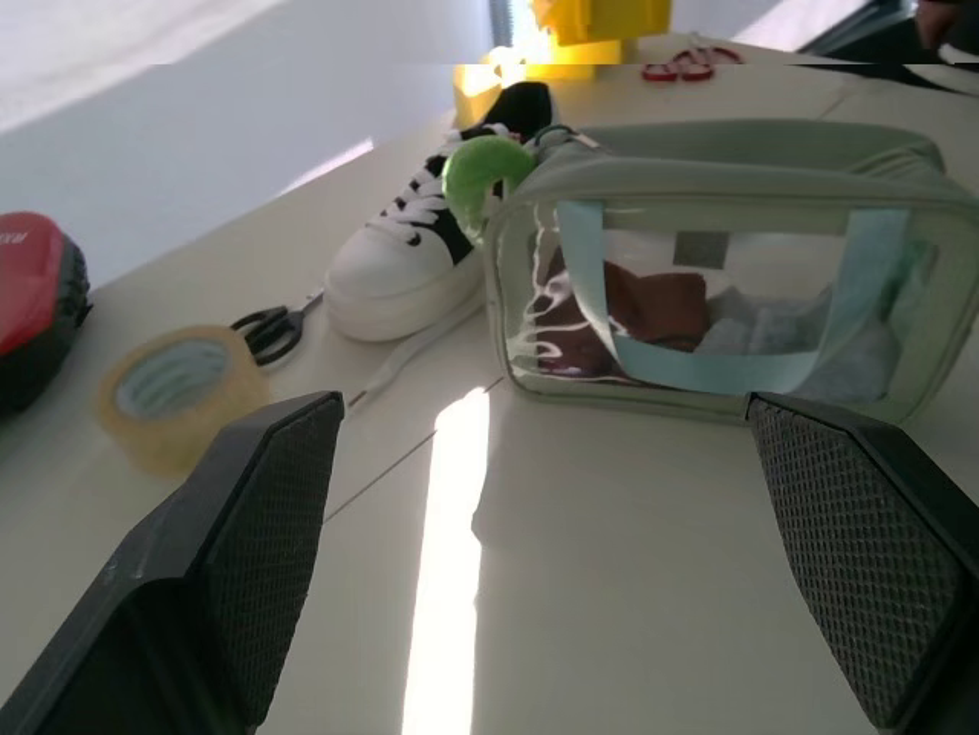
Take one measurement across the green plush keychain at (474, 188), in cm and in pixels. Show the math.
Physical span ≈ 5.1 cm
Edge pixels: (455, 217), (509, 138)
Apparent span = √((509 - 455)² + (217 - 138)²) = 96 px
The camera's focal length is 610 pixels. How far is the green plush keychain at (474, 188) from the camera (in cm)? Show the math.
Distance = focal length × physical span / apparent span = 610 × 5.1 / 96 = 32.4 cm
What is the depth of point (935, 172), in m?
0.279
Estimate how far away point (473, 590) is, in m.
0.315
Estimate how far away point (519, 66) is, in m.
0.760
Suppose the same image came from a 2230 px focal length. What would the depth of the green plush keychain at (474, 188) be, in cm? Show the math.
Distance = focal length × physical span / apparent span = 2230 × 5.1 / 96 = 118.5 cm
